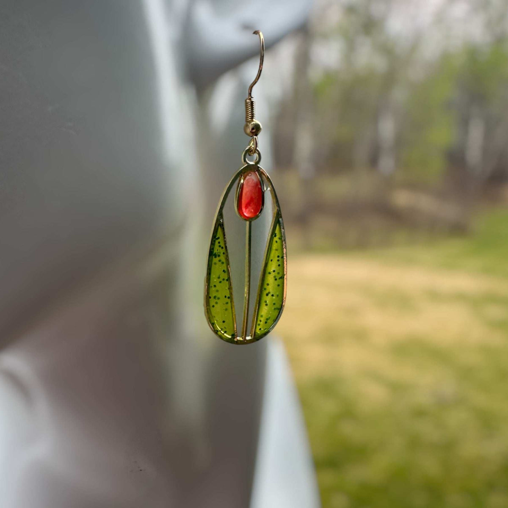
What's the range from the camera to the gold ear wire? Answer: 12.4 cm
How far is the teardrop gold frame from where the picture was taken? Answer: 13.3 cm
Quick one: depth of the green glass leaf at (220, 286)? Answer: 12.9 cm
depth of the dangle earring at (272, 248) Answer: 13.3 cm
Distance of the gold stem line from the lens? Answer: 13.4 cm
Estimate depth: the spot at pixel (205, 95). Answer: 12.6 cm
